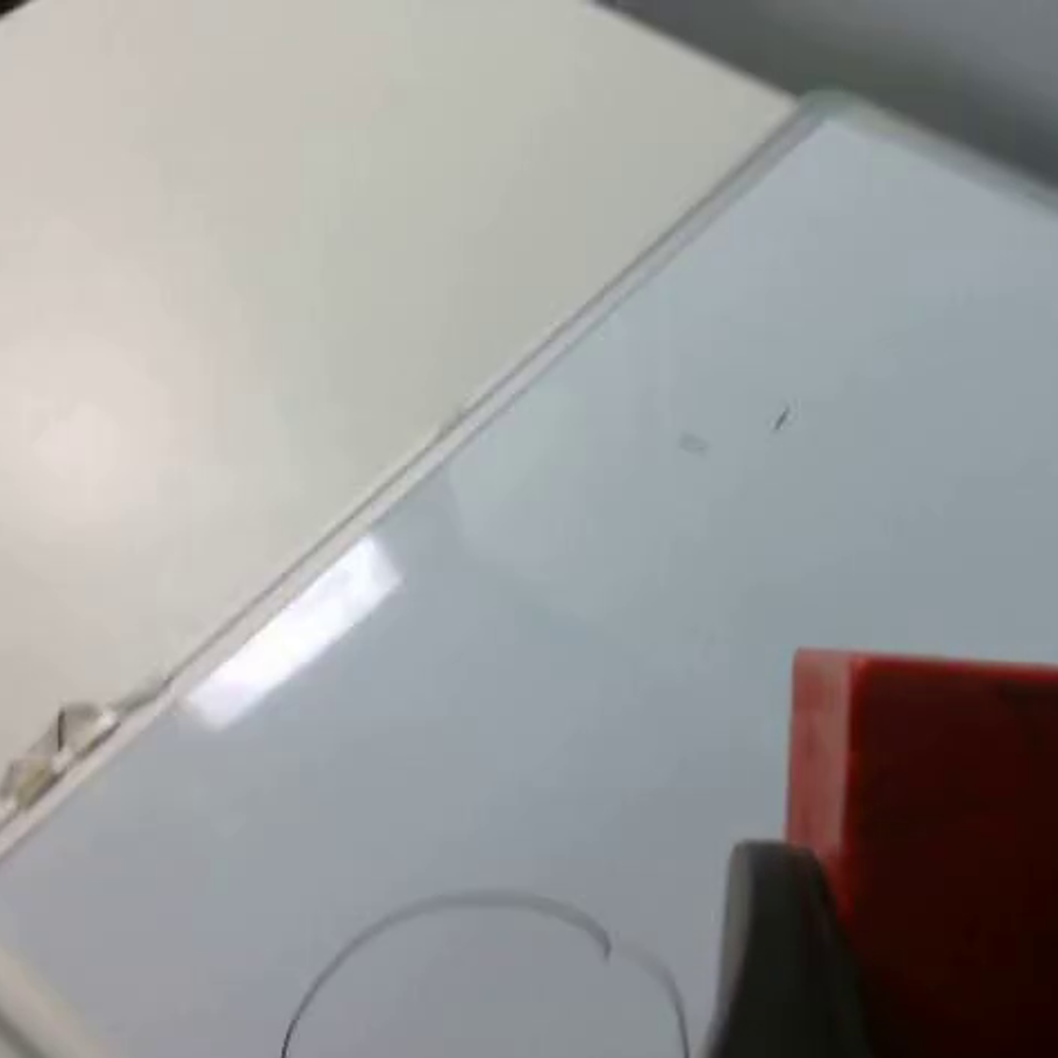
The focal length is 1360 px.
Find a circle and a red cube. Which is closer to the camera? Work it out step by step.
Circle: at (470, 985), depth: about 47.1 cm
Red cube: at (1056, 830), depth: about 10.1 cm
Compare the depths: 10.1 < 47.1
Answer: red cube
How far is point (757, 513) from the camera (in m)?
0.570
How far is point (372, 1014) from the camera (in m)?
0.468
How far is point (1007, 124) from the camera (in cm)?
71.4
